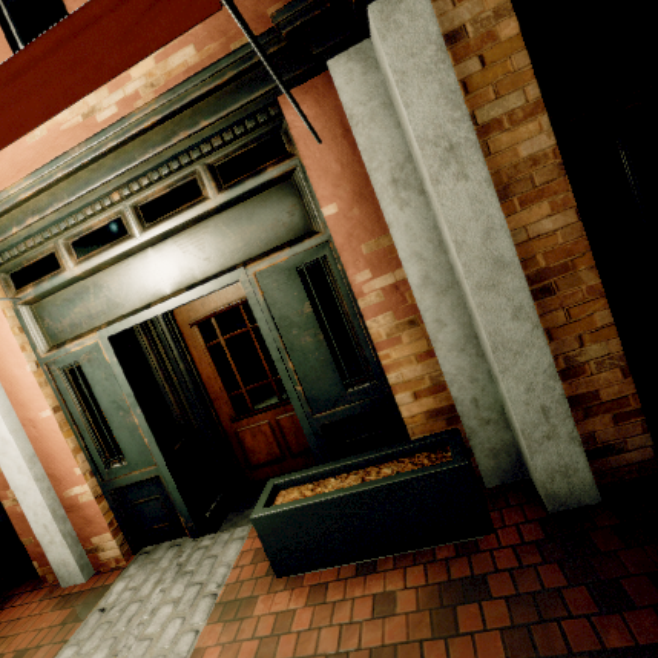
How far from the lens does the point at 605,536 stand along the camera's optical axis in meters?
2.82

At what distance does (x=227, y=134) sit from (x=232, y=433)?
318 cm

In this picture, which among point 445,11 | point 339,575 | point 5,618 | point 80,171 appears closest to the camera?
point 445,11

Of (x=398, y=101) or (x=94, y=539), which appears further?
(x=94, y=539)

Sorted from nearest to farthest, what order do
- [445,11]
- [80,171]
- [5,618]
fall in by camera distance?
[445,11], [80,171], [5,618]

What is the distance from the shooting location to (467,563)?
294cm

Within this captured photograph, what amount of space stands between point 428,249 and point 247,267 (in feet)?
4.50

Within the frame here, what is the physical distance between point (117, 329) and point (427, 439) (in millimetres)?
2673

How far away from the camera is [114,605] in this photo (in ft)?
12.2

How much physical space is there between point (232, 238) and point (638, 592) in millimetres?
3272

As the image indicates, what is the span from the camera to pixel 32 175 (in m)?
3.55

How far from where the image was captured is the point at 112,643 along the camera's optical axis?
3.23 metres

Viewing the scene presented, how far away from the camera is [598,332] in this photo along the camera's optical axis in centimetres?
307

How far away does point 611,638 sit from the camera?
7.25ft

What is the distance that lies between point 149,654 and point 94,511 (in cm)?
175

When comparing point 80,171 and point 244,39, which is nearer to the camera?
point 244,39

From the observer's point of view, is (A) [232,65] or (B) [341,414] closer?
(A) [232,65]

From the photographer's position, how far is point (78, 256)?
4.05m

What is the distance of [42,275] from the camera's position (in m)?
4.12

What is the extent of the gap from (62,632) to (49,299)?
9.21 feet

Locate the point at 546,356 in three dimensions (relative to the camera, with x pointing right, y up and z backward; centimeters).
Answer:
(121, -16, -298)

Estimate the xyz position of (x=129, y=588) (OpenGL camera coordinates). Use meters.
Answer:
(-1.70, -2.20, -3.90)

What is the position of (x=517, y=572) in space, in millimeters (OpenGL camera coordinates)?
(997, -1321, -2749)
